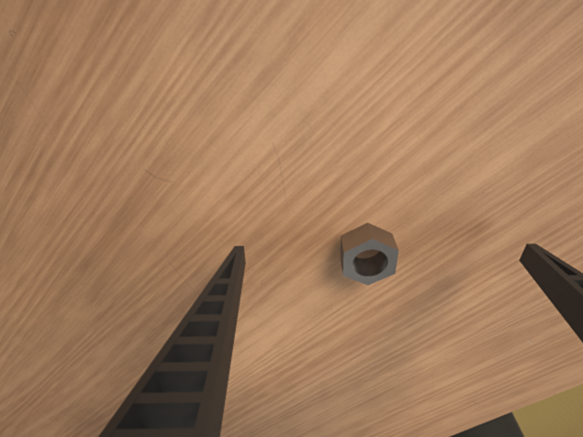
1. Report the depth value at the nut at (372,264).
13.3 centimetres
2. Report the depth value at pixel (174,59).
9.7 centimetres
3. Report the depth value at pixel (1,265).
14.0 centimetres
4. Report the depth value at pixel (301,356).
17.2 centimetres
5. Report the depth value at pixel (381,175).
11.6 centimetres
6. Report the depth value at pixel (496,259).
13.6 centimetres
